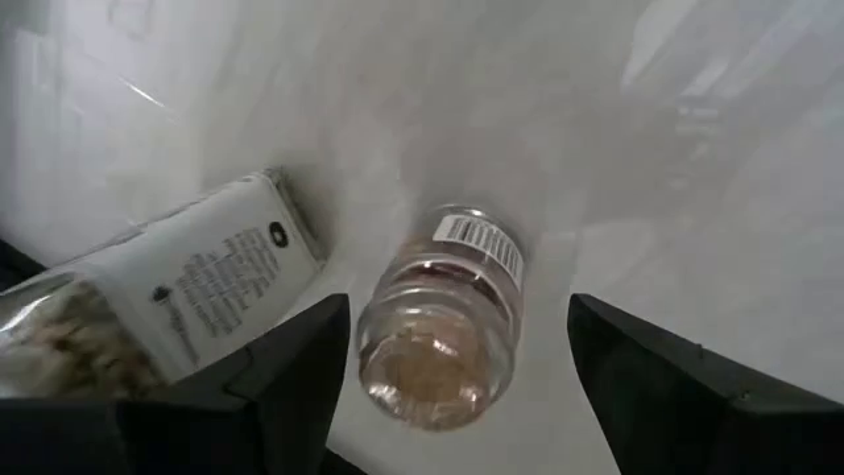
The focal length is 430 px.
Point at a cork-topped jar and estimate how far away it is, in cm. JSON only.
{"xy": [442, 317], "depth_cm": 9.3}
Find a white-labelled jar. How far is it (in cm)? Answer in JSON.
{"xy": [173, 297], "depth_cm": 10.2}
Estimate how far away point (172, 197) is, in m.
0.17
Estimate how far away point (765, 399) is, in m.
0.06
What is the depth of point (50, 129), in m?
0.17
